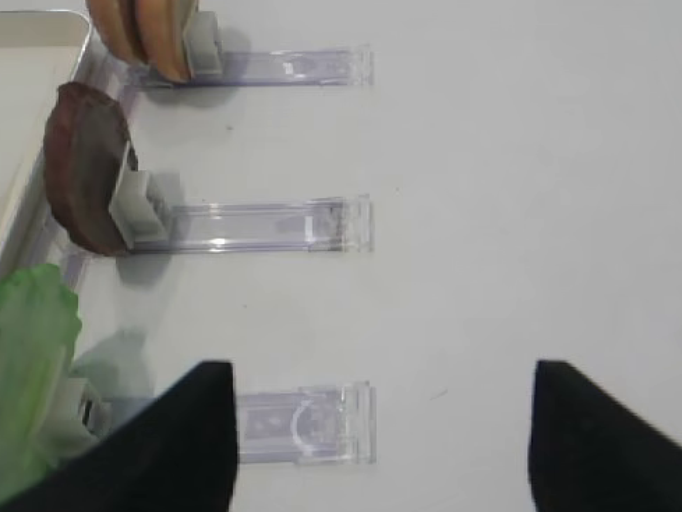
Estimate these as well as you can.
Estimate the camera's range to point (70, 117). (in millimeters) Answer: The depth of point (70, 117) is 339 millimeters.
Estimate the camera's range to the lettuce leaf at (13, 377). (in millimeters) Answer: The depth of the lettuce leaf at (13, 377) is 278 millimeters.
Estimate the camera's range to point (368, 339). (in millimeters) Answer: The depth of point (368, 339) is 361 millimeters.
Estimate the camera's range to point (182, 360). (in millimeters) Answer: The depth of point (182, 360) is 362 millimeters.
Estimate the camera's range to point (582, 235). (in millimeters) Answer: The depth of point (582, 235) is 392 millimeters.
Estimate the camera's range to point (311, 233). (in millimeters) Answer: The depth of point (311, 233) is 407 millimeters.
